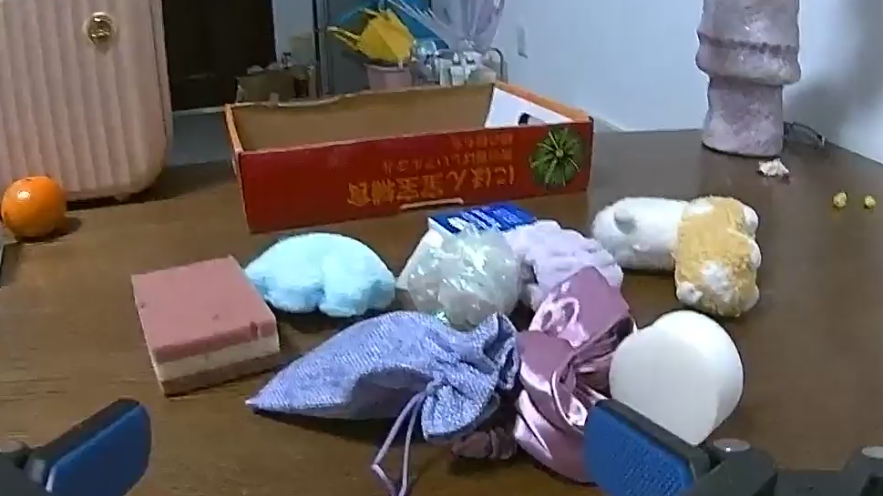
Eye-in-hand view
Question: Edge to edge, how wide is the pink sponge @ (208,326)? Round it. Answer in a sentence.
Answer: The pink sponge @ (208,326) is roughly 7cm across.

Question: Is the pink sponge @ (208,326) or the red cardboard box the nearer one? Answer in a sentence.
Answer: Of the pink sponge @ (208,326) and the red cardboard box, the lower depth value goes to the pink sponge.

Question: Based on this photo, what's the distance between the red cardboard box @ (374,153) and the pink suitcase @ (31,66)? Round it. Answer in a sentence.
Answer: From the red cardboard box @ (374,153) to the pink suitcase @ (31,66) it is 35cm.

